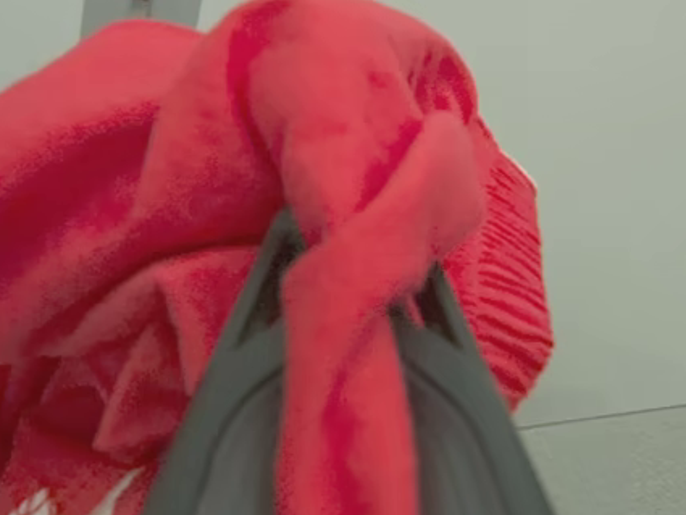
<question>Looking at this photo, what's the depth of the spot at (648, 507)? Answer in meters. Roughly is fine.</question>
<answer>around 0.53 m</answer>
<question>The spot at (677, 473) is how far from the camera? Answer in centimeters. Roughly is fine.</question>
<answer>around 58 cm</answer>
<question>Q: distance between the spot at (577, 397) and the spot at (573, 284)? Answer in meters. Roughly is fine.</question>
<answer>around 0.20 m</answer>
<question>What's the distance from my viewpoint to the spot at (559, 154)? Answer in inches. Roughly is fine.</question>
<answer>around 31 in</answer>
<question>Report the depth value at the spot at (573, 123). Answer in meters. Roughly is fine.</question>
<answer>around 0.76 m</answer>
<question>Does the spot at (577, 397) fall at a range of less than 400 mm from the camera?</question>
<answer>no</answer>
